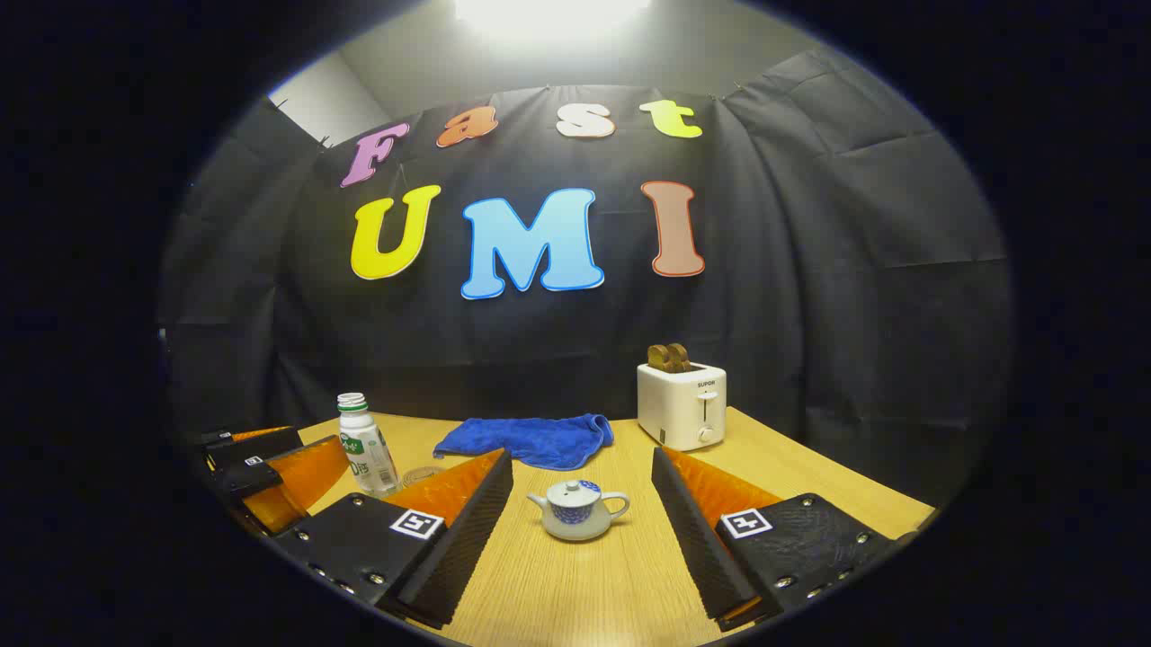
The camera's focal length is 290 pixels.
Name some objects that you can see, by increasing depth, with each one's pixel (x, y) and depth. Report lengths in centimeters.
white blue teapot: [572, 509], 22.9 cm
white plastic bottle: [373, 468], 23.3 cm
white toaster: [686, 411], 43.5 cm
blue towel: [566, 444], 49.4 cm
yellow letter U: [368, 262], 63.0 cm
blue letter M: [559, 227], 67.0 cm
brown letter I: [677, 256], 71.1 cm

